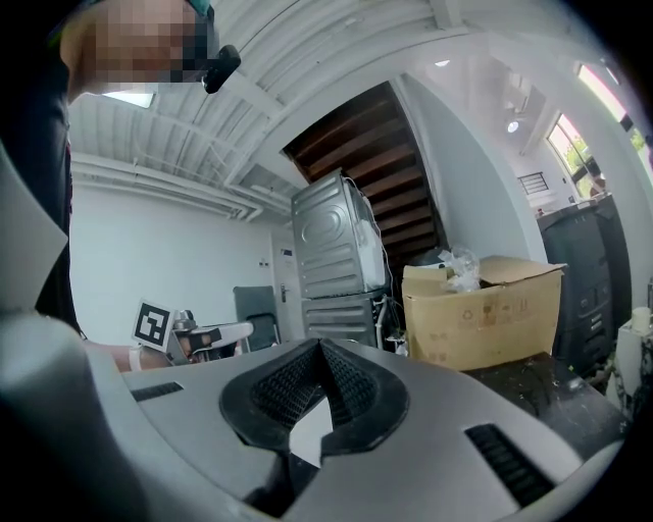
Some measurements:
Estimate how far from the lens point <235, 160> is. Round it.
It's roughly 150 centimetres from the lens.
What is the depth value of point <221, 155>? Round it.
Depth: 140 centimetres.
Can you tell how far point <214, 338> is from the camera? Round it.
The depth is 18 centimetres.
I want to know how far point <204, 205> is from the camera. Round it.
Estimated at 176 centimetres.
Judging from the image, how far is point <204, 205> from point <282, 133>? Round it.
It comes to 148 centimetres.
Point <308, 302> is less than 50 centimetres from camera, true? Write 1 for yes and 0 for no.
0
